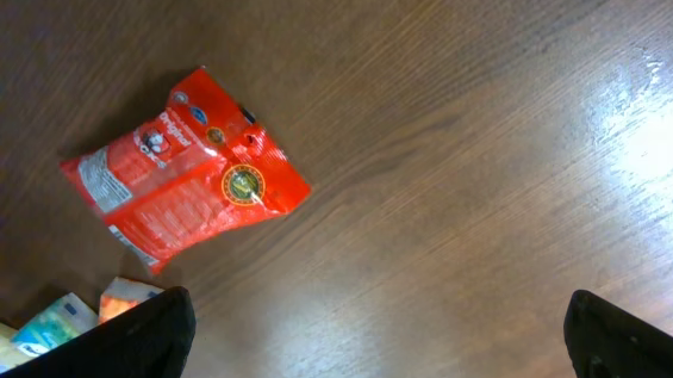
Operator: What side-to-side motion aligns the claw with the red pouch? Roughly is fine. Don't use digits.
Robot: left by one hundred twenty-two millimetres
Operator: How far is it, along the gripper's heading, from the fingertips to the red pouch? Roughly is fine. Don't use digits.
Robot: one hundred fifty-six millimetres
Operator: What is the projected distance from the fingertips to the white barcode at (138, 252) along the approach direction? Roughly is fine. Don't use digits.
Robot: one hundred sixty-four millimetres
Operator: Operator check: the white barcode at (138, 252) left or right of TCP?
Robot: left
